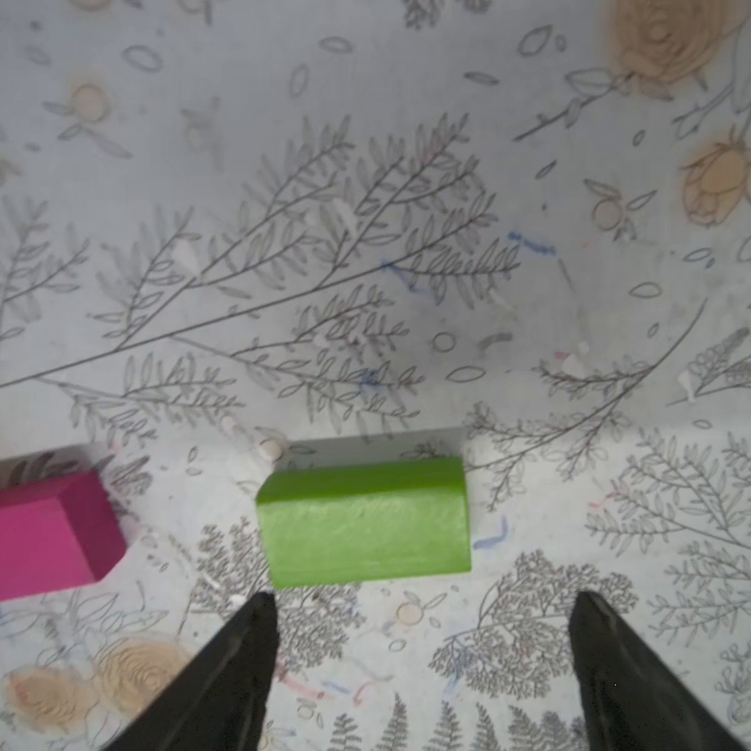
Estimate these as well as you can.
**Question:** How long is the green block seen at (377, 520) in reality?
[A] 5.2 inches
[B] 25.0 inches
[C] 2.4 inches
[D] 11.4 inches
**Answer:** C

**Question:** How much distance separates the camera from the magenta block seen at (35, 538)?
[A] 2.9 inches
[B] 13.2 inches
[C] 8.0 inches
[D] 4.8 inches
**Answer:** D

**Question:** Report the point-to-point distance between the green block seen at (377, 520) and the magenta block seen at (35, 538).
[A] 8.7 inches
[B] 5.8 inches
[C] 3.9 inches
**Answer:** C

